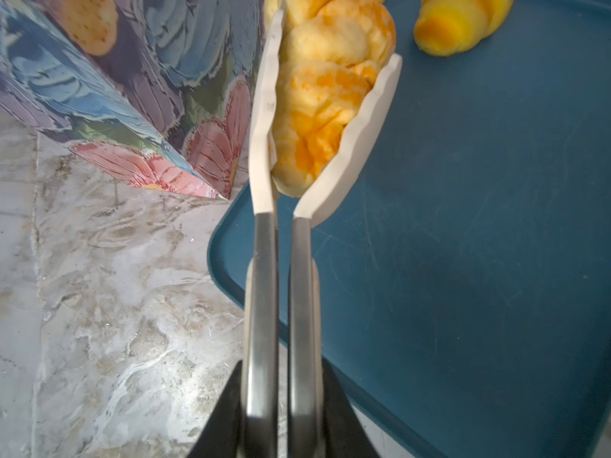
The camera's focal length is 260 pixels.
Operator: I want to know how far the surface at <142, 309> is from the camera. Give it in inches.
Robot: 8.4 inches
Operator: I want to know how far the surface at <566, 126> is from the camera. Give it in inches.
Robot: 8.6 inches
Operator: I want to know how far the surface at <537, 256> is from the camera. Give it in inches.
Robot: 7.7 inches
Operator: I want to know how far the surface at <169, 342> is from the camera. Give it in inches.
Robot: 8.0 inches
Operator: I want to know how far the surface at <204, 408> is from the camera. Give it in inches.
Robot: 7.5 inches
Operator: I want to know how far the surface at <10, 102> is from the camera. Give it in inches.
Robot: 5.5 inches
